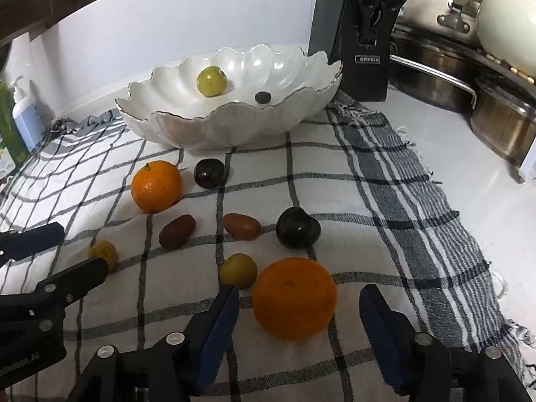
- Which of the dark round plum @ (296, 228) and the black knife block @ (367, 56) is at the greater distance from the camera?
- In this photo, of the dark round plum @ (296, 228) and the black knife block @ (367, 56), the more distant one is the black knife block.
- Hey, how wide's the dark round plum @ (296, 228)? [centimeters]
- The width of the dark round plum @ (296, 228) is 3 centimeters.
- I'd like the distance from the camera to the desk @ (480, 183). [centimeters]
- From the lens, the desk @ (480, 183) is about 23 centimeters away.
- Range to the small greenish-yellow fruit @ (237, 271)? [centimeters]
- The small greenish-yellow fruit @ (237, 271) sits 15 centimeters from the camera.
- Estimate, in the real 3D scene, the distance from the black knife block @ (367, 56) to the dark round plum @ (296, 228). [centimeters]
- In the real scene, the black knife block @ (367, 56) and the dark round plum @ (296, 228) are separated by 29 centimeters, point to point.
